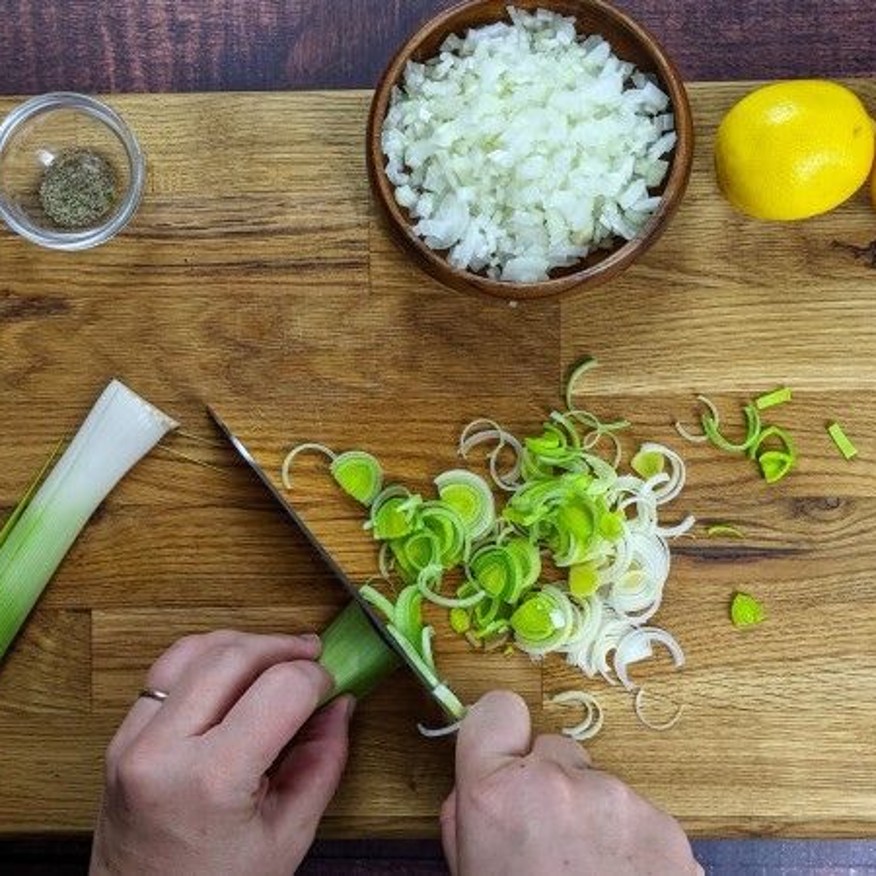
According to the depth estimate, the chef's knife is 95.3 cm from the camera.
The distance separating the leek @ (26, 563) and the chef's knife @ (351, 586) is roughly 14.6 cm.
